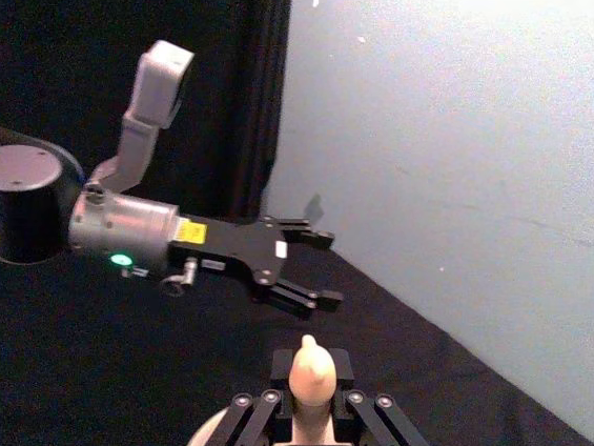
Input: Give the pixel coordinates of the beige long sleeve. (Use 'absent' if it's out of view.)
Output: absent
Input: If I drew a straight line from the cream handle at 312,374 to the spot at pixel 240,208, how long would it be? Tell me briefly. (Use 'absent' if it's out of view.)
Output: Straight line: 88.9 cm.
